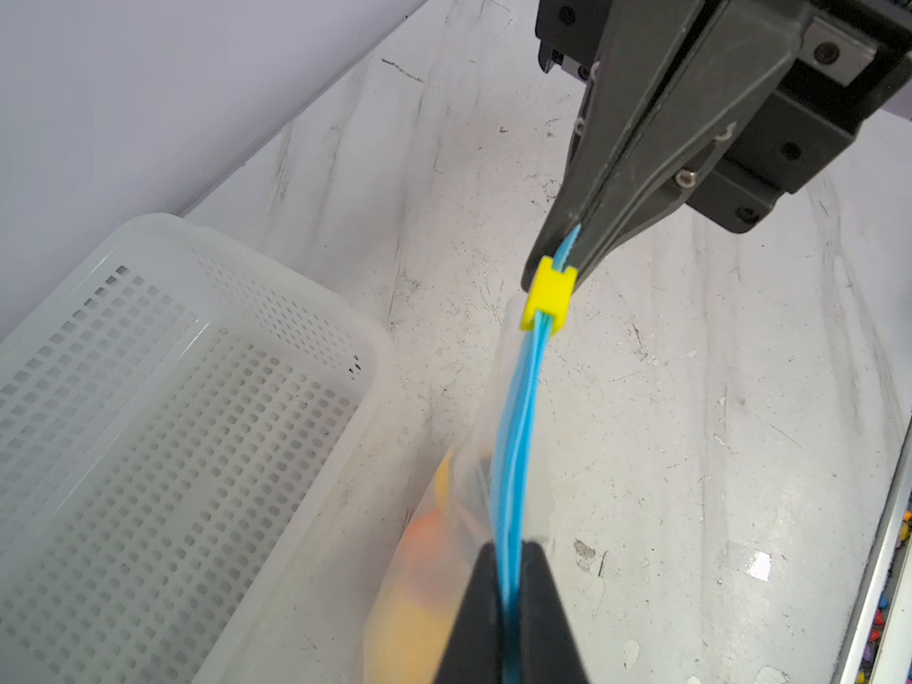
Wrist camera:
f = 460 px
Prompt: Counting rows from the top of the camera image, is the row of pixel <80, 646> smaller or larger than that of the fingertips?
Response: Larger.

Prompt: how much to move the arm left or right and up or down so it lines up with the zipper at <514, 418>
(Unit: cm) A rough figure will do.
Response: 0 centimeters right / 3 centimeters up.

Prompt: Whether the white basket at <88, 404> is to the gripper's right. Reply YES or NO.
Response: NO.

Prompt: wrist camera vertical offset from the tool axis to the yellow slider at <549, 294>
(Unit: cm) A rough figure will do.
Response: 5 centimeters up.

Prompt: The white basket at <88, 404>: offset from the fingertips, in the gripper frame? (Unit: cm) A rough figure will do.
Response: 35 centimeters left / 14 centimeters down / 25 centimeters forward.

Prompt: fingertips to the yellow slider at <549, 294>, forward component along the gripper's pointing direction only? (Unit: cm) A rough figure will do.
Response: Roughly 3 centimeters.

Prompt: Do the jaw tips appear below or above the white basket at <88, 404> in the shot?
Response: Below.

